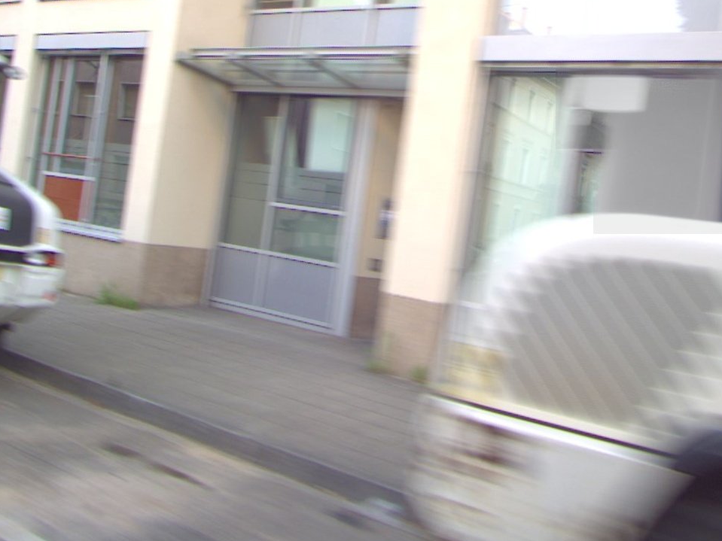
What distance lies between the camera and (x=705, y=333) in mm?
1925

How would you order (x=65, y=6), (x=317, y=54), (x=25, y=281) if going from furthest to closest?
(x=65, y=6) > (x=317, y=54) > (x=25, y=281)

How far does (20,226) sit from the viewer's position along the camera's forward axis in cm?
566

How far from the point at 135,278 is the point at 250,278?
57.4 inches

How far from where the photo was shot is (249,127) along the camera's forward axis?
10922 millimetres

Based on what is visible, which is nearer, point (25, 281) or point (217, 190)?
point (25, 281)

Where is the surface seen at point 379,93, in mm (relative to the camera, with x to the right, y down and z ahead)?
(220, -2058, 8882)

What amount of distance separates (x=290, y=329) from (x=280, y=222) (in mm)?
1382

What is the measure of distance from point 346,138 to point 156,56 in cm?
267

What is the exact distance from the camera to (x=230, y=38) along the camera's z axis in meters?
10.2

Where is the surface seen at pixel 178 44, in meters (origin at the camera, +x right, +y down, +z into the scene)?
(-2.32, -2.79, 9.60)

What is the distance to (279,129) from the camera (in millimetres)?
11101

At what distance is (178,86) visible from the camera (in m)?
9.71

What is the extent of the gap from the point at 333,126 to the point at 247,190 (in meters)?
2.01

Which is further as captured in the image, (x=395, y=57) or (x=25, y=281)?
(x=395, y=57)

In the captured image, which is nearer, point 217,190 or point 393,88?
point 393,88

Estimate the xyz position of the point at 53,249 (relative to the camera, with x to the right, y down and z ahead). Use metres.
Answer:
(-2.35, -0.16, 5.91)

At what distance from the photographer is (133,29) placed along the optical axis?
394 inches

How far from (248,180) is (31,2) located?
4.26 metres

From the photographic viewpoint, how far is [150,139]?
9724mm

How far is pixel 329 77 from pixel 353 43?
69 centimetres

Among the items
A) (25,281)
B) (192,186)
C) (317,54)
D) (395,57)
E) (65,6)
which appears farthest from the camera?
(65,6)

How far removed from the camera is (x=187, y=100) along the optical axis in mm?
9841
